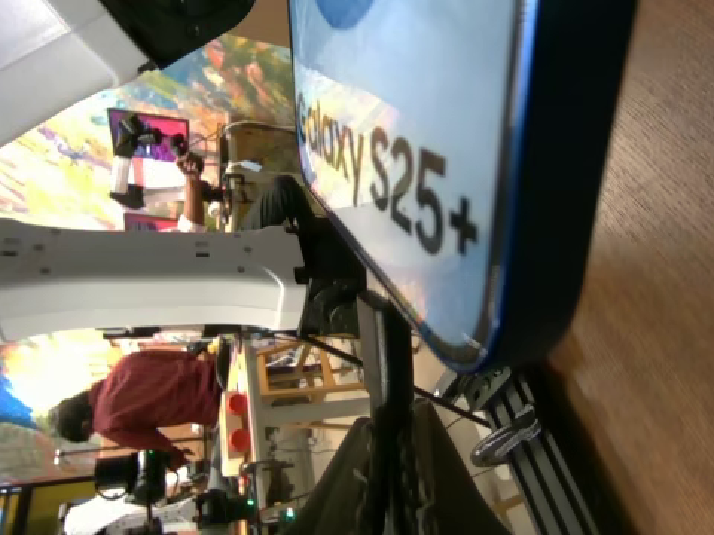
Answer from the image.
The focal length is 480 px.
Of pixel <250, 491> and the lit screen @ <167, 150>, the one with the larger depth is the lit screen @ <167, 150>.
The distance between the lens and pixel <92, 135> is 216 centimeters.
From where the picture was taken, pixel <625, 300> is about 28 centimeters away.
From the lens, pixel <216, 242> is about 33 centimeters away.
